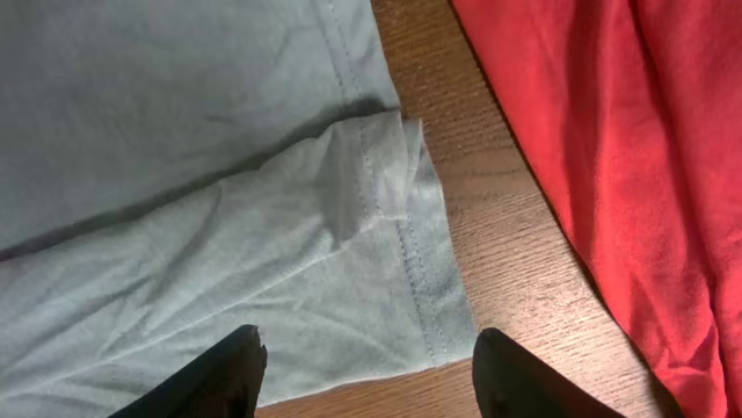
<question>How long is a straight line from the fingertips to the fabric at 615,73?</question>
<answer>13.3 cm.</answer>
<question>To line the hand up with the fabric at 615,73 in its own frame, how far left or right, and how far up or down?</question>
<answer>9.2 cm right; 5.9 cm up.</answer>
